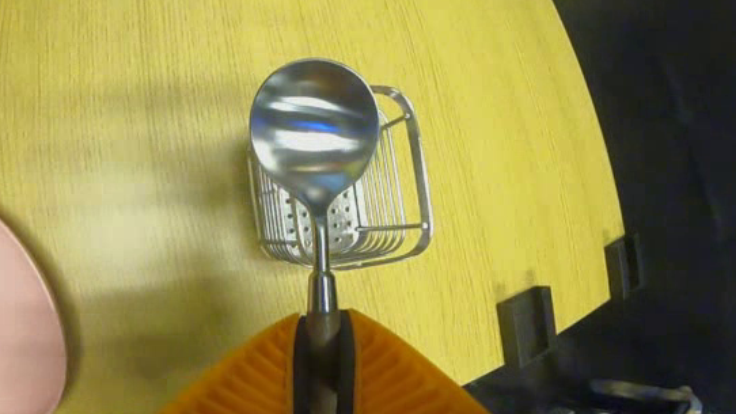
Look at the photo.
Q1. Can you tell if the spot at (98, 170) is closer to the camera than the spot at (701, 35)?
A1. yes

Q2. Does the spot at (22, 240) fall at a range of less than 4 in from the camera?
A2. no

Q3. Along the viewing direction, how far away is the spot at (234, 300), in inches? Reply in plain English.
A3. From the viewpoint of this photo, the spot at (234, 300) is 11.3 in away.

